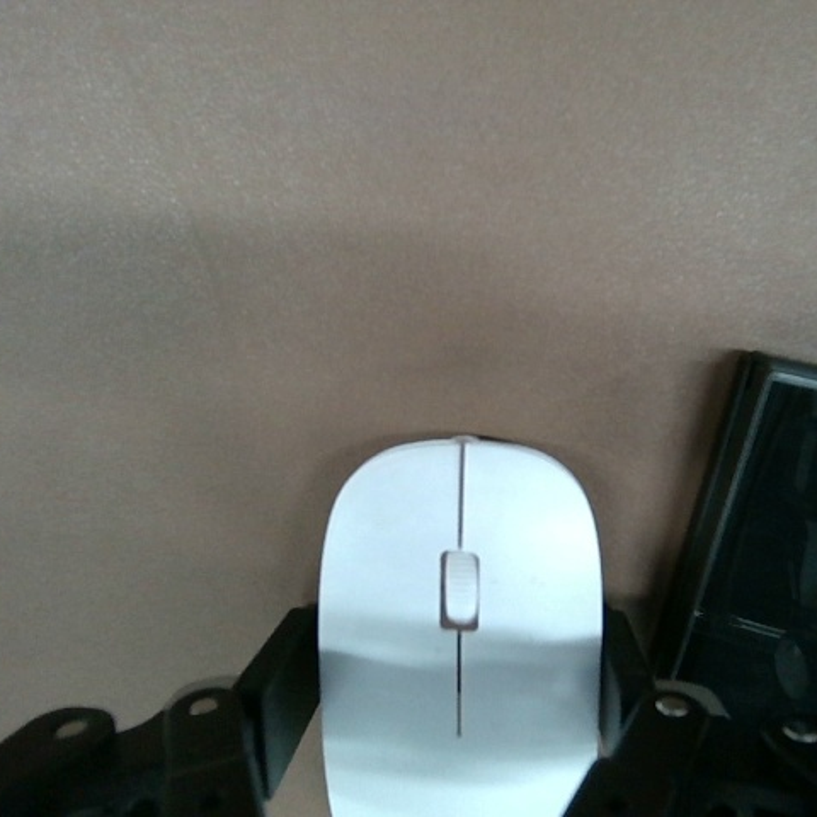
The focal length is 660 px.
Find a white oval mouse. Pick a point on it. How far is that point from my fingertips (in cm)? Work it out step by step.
Where the fingertips would meet: pixel (455, 665), depth ~ 16.4 cm
White oval mouse: pixel (460, 591), depth ~ 12.9 cm
Forward = object depth - fingertip depth = 12.9 - 16.4 = -3.5 cm
Right of the fingertips ~ 0.3 cm
Down from the fingertips ~ -2.8 cm
Straight-line distance = sqrt(forward**2 + right**2 + down**2) = sqrt((-3.5)**2 + 0.3**2 + (-2.8)**2) = 4.5 cm
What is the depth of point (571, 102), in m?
0.12
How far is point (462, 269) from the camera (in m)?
0.13
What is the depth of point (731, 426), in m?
0.13
